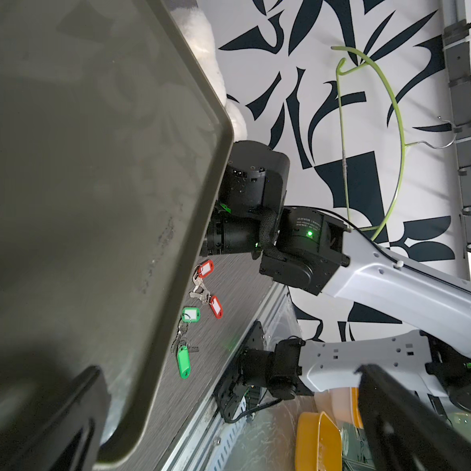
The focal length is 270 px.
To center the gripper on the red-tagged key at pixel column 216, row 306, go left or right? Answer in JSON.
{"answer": "left"}
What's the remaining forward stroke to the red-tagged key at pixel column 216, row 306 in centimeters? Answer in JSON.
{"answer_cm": 33.6}
